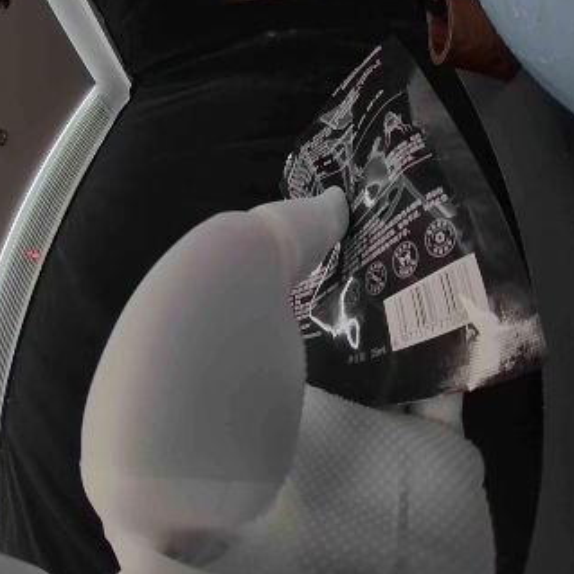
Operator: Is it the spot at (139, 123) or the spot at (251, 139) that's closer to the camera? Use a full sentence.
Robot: Between the spot at (139, 123) and the spot at (251, 139), the lens is nearest to the spot at (251, 139).
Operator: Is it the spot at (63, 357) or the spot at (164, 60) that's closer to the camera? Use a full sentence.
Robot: Between the spot at (63, 357) and the spot at (164, 60), the lens is nearest to the spot at (63, 357).
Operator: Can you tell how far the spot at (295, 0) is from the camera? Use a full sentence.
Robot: The spot at (295, 0) lies at roughly 755 mm from the camera.
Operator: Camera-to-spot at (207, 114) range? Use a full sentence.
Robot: Looking through the camera, the spot at (207, 114) is about 896 mm away.
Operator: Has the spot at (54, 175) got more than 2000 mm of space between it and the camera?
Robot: no
